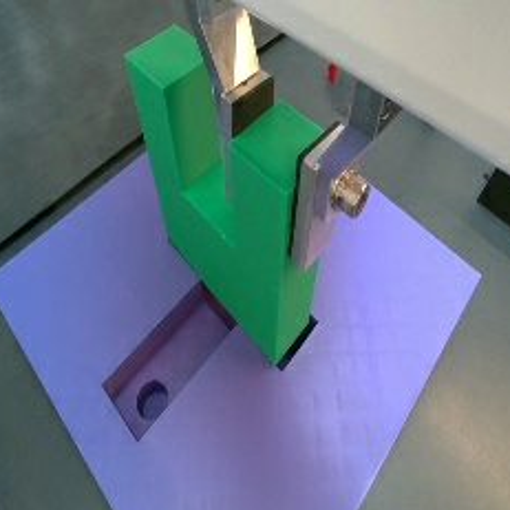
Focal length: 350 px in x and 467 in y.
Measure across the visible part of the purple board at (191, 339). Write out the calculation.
Actual span ≈ 24.4 cm
Edge pixels: (24, 250), (392, 447)
Span in pixels = √((392 - 24)² + (447 - 250)²) = 417 px
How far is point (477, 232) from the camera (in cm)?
31.5
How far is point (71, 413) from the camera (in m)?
0.185
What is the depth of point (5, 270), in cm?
22.1
